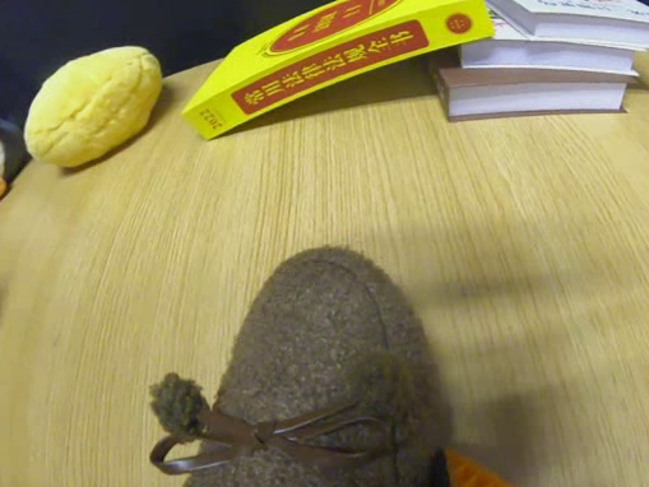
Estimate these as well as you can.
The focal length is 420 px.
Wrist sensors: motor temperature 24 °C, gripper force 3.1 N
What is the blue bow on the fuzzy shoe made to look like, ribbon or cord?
The bow is brown, not blue.
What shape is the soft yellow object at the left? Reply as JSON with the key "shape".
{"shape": "oval"}
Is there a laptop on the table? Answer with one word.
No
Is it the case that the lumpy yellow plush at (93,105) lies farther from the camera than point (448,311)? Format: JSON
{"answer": true}
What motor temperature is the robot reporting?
24 °C
